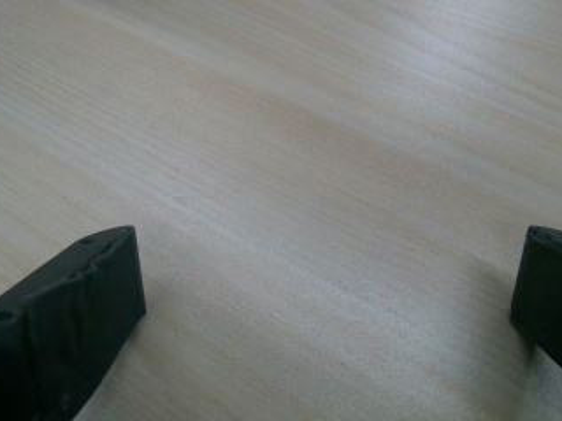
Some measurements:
Distance of point (411, 207) from the lens? In mm, please. -> 115 millimetres
If I drew a straight line from point (153, 351) to point (53, 195), how long would it be? In mm, please. -> 58 millimetres
Is point (534, 269) nearer to the point the photo was taken from than point (65, 127)? Answer yes or no. -> Yes
Which object, point (155, 153) or point (153, 351), has more distance to the camera? -> Point (155, 153)
How far is point (53, 195) from me, looking through this camera? In mm, please. -> 119 millimetres
How far is point (273, 197) from me, looking through this camera? In mm, please. -> 116 millimetres
